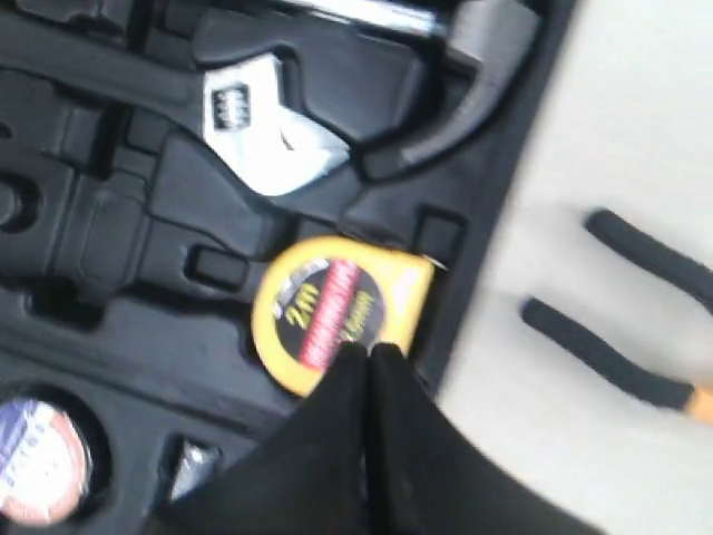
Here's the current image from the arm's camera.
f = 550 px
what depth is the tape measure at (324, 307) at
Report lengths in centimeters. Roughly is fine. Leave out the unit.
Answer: 19
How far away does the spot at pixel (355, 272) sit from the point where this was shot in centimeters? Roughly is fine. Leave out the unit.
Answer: 19
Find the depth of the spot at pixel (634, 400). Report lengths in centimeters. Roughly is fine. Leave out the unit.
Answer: 21
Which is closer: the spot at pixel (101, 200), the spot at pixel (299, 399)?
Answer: spot at pixel (299, 399)
